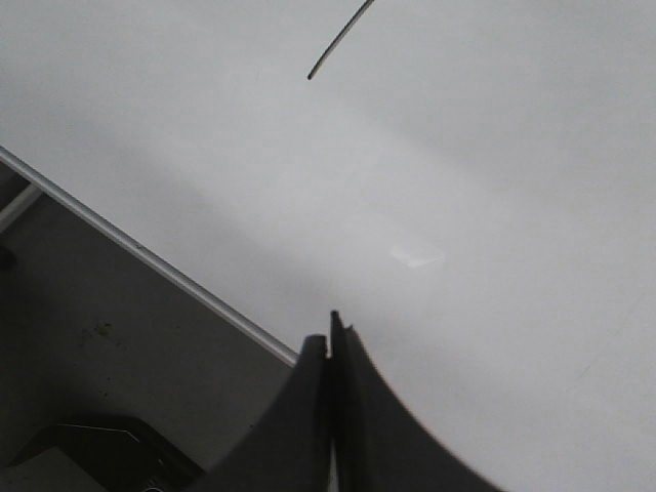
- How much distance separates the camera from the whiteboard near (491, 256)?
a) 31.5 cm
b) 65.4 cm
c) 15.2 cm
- a)
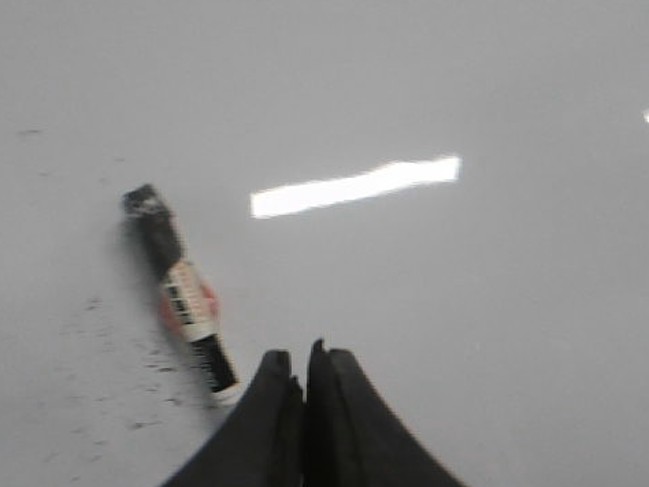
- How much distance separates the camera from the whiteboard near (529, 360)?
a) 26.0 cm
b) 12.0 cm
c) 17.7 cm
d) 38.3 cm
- d)
